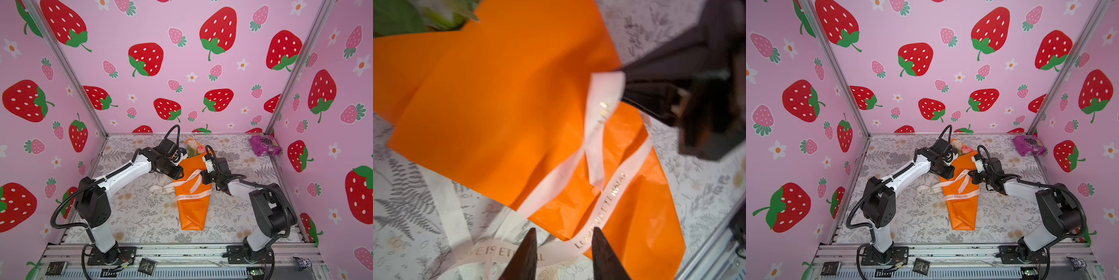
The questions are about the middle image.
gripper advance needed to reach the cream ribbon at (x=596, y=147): 12.3 centimetres
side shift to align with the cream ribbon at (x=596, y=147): right 4.2 centimetres
